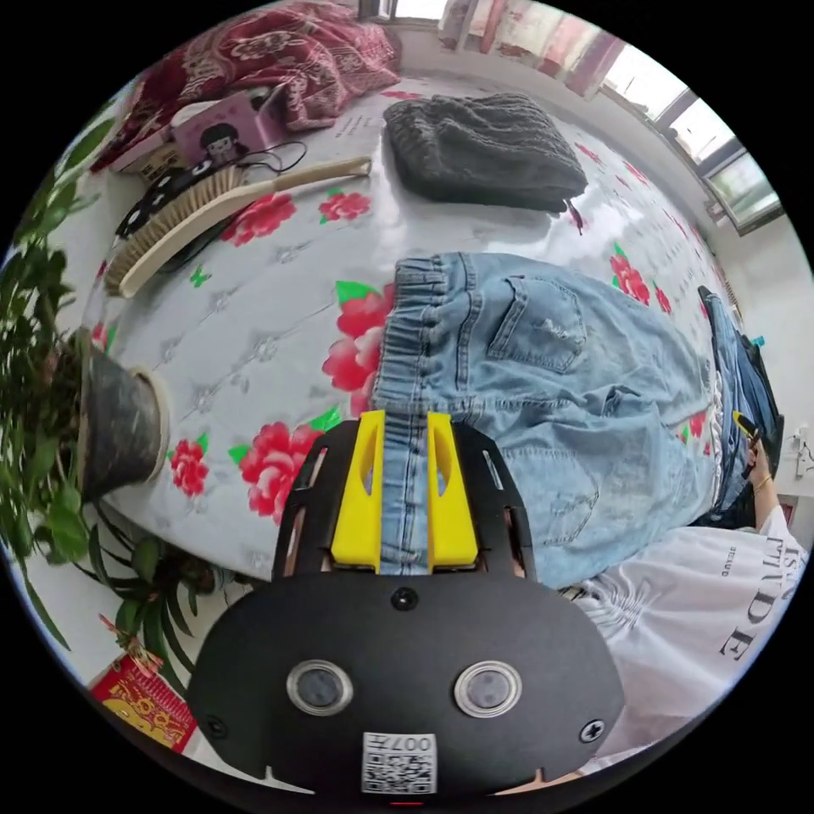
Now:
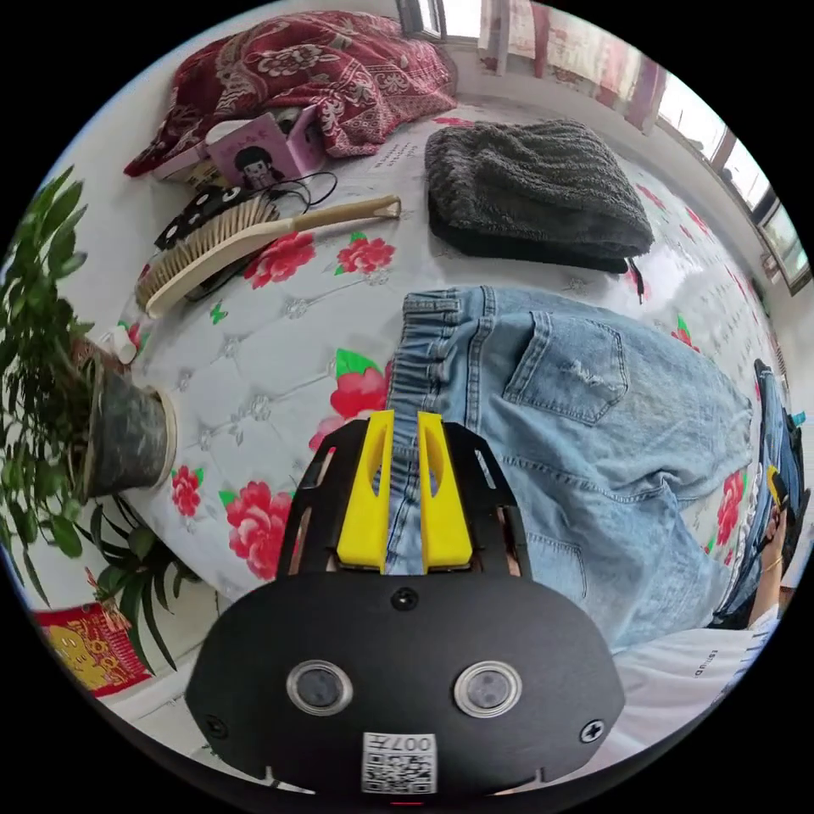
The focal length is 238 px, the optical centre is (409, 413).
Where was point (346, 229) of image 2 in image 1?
[323, 187]
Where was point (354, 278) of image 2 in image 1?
[338, 224]
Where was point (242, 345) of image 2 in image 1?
[232, 298]
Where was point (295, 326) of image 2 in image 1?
[288, 270]
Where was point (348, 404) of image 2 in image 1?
[354, 325]
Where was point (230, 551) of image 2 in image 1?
[251, 514]
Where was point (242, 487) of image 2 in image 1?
[255, 436]
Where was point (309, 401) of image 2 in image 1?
[317, 330]
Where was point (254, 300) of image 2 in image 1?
[239, 256]
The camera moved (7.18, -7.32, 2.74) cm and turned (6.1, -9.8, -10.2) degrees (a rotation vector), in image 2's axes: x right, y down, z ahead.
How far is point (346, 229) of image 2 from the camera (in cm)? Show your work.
Match in image 1: (323, 187)
Lens distortion: too large to triangulate
Estimated depth ≈ 31.6 cm
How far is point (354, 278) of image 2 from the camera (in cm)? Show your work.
Match in image 1: (338, 224)
Lens distortion: too large to triangulate
Estimated depth ≈ 29.7 cm
